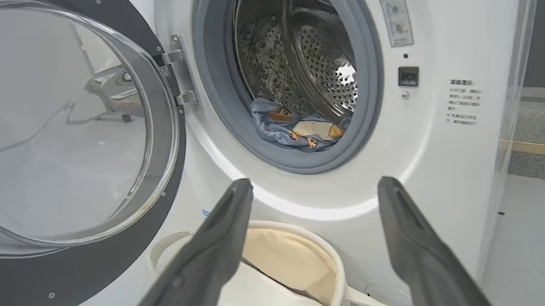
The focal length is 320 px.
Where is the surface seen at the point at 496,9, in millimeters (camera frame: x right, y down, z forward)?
(185, -120, 232)

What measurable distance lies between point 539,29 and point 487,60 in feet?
2.889

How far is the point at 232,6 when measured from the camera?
50.2 cm

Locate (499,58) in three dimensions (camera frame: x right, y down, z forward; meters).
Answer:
(0.198, -0.083, 0.248)

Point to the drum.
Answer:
[304,40]

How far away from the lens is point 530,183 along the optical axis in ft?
2.599

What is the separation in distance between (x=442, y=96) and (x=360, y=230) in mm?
244

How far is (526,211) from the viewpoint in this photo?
0.714 meters

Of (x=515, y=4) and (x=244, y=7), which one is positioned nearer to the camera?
(x=515, y=4)

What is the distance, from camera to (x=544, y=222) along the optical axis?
2.208ft

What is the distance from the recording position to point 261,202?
1.963 feet

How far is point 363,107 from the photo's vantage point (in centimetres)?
37.7

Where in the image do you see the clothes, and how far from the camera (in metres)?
(299, 130), 0.564 metres

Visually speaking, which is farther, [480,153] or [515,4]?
[480,153]

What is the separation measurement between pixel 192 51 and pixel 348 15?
30.2 cm

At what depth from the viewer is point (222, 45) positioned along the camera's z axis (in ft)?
1.783

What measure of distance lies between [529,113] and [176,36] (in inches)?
38.17

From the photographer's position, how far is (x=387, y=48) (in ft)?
1.073

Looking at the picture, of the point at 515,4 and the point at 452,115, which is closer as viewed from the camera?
the point at 515,4
